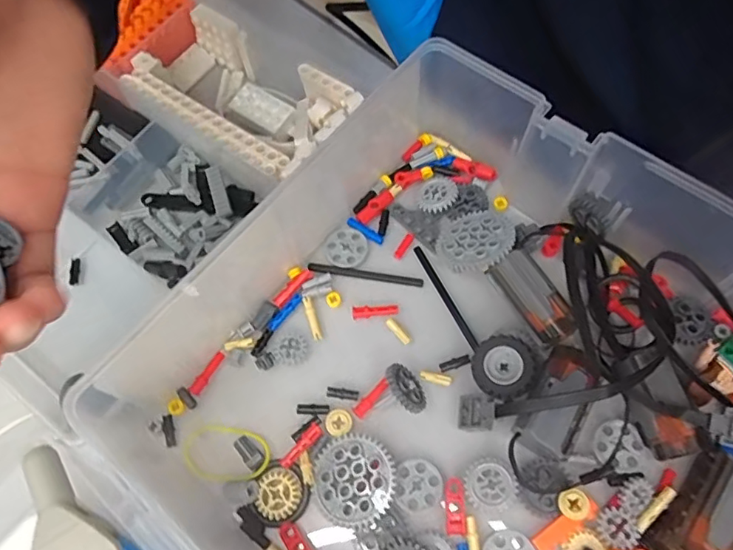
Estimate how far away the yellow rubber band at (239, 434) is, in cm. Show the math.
Edges: (183, 453), (271, 453)
True size ≈ 4.2 cm
Apparent size = 271 - 183 = 88 px
Focal length ≈ 550 px
Depth = focal length × true size / apparent size = 550 × 4.2 / 88 = 26.2 cm
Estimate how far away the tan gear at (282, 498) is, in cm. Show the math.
Edges: (278, 466), (278, 522)
True size ≈ 2.6 cm
Apparent size = 522 - 466 = 56 px
Depth = focal length × true size / apparent size = 550 × 2.6 / 56 = 25.5 cm
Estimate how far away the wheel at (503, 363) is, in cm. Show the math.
Edges: (503, 334), (503, 401)
True size ≈ 3.2 cm
Apparent size = 401 - 334 = 67 px
Depth = focal length × true size / apparent size = 550 × 3.2 / 67 = 26.3 cm
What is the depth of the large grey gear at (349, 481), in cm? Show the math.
Edges: (354, 433), (354, 529)
True size ≈ 4.4 cm
Apparent size = 529 - 433 = 96 px
Depth = focal length × true size / apparent size = 550 × 4.4 / 96 = 25.2 cm
